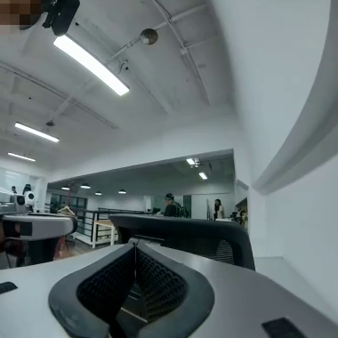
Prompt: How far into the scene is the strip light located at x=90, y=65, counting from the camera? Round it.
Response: Around 1.2 m

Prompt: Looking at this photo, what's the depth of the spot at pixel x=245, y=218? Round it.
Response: Around 2.7 m

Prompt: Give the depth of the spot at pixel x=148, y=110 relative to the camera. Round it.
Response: Around 2.9 m

